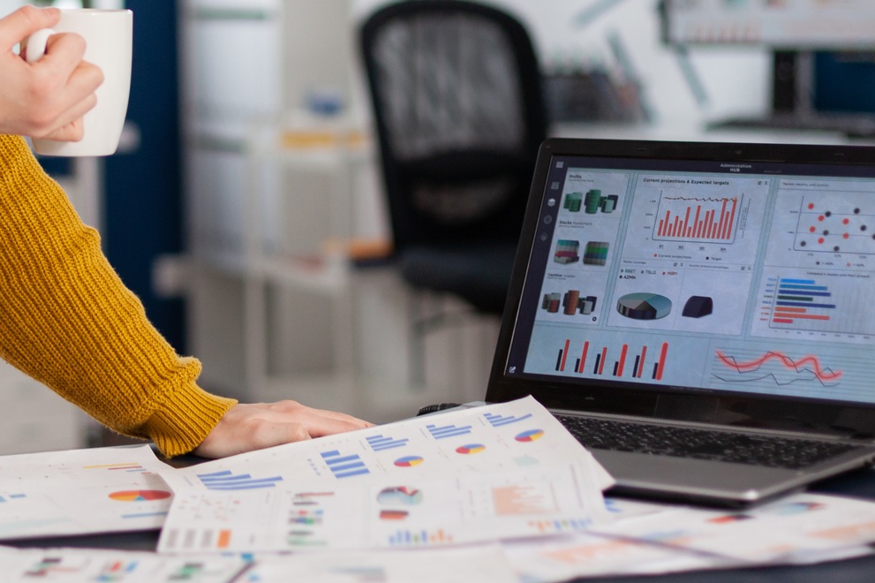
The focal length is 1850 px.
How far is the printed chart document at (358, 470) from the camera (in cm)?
117.3
